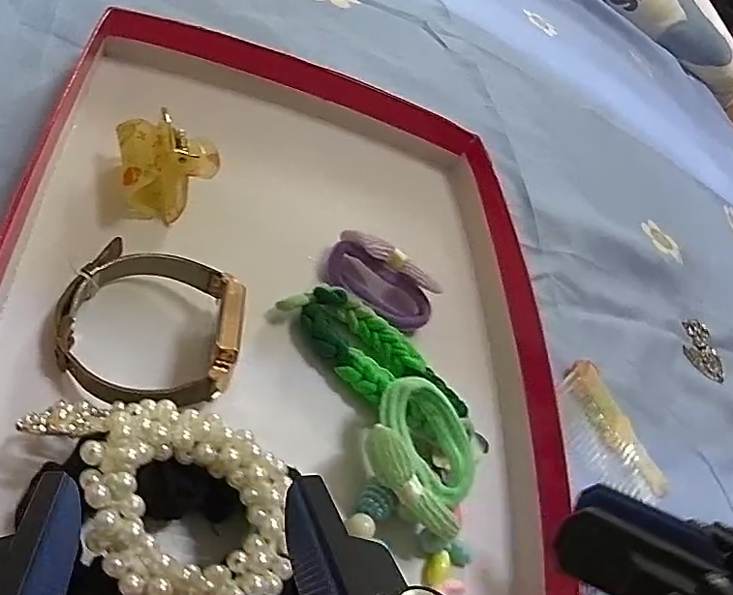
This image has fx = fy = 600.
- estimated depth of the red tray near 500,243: 12 inches.
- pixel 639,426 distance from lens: 13 inches.
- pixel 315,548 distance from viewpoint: 4 inches.
